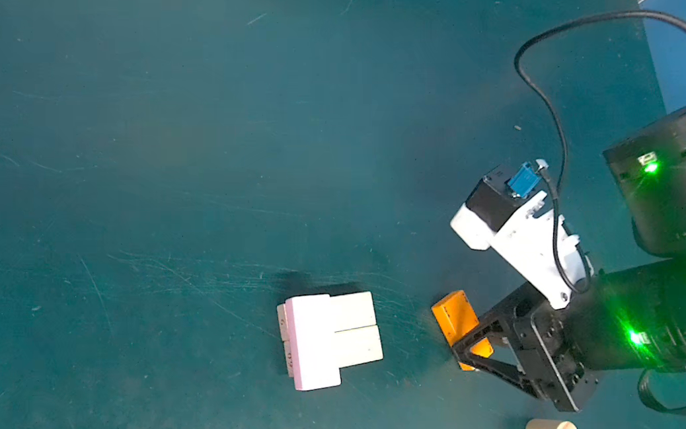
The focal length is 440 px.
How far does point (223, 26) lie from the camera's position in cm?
36.4

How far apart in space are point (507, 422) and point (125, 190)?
364 mm

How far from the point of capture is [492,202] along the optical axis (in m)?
0.302

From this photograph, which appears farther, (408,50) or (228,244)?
(408,50)

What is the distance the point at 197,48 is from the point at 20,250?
19.1cm

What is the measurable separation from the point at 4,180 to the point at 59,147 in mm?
39

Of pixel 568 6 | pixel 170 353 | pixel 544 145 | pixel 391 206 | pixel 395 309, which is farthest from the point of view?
pixel 568 6

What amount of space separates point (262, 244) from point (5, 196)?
0.172m

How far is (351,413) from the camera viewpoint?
33.1cm

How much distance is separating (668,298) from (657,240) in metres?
0.030

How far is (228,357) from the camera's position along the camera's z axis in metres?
0.296

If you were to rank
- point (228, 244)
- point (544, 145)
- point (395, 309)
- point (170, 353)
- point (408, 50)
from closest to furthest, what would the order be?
point (170, 353) < point (228, 244) < point (395, 309) < point (408, 50) < point (544, 145)

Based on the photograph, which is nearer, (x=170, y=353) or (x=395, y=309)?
(x=170, y=353)

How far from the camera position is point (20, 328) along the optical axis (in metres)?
0.239

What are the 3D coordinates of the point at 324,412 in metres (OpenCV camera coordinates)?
(-0.015, 0.138, 0.320)

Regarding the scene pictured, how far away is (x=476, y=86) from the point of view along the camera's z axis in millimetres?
489

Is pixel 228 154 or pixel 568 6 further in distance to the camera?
pixel 568 6

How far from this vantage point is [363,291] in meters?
0.364

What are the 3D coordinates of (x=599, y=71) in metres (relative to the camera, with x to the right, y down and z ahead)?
(0.300, -0.155, 0.597)

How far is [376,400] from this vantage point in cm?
34.4

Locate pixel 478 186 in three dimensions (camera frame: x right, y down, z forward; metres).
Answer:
(0.085, -0.015, 0.306)

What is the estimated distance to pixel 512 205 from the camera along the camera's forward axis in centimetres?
29.2

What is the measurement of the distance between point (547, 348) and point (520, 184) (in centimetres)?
9.5
